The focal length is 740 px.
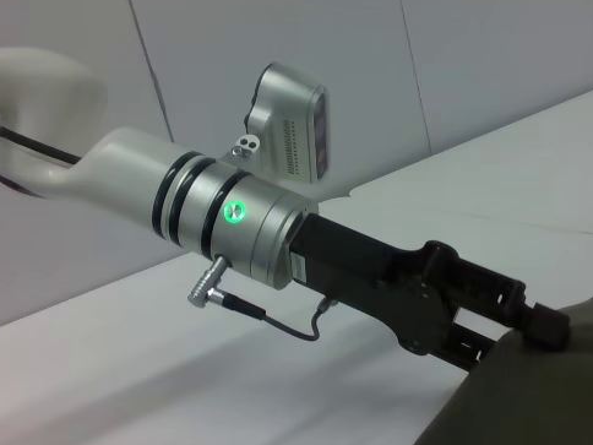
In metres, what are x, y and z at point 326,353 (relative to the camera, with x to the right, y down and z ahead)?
(0.023, 0.102, 0.580)

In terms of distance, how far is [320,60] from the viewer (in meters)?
1.026

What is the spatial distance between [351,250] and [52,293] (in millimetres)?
572

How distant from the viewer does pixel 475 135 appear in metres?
1.182

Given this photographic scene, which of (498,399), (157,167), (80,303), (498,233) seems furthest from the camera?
(80,303)

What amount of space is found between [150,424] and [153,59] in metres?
0.509

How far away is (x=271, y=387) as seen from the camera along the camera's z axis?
0.548 m

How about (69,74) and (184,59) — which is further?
(184,59)

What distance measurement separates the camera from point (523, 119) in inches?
47.86

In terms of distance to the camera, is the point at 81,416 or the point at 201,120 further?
the point at 201,120

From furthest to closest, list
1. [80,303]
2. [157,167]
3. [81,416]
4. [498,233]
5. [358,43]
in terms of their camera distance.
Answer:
[358,43] > [80,303] > [498,233] > [81,416] > [157,167]

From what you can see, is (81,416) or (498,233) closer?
(81,416)

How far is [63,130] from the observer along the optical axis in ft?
1.649

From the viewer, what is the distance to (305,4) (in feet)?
3.290

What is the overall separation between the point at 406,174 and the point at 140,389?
1.877ft

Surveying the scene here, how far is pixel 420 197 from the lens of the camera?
93.2 cm

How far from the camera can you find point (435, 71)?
3.700 feet

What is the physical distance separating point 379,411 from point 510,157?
2.009ft

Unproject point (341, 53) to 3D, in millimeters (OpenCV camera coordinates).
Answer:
(63, -239, 1041)

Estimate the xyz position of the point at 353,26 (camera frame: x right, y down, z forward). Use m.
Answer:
(0.081, -0.278, 1.045)

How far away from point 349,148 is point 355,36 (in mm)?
160

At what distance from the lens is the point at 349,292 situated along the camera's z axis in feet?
1.416

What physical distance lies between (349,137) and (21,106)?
0.633 m
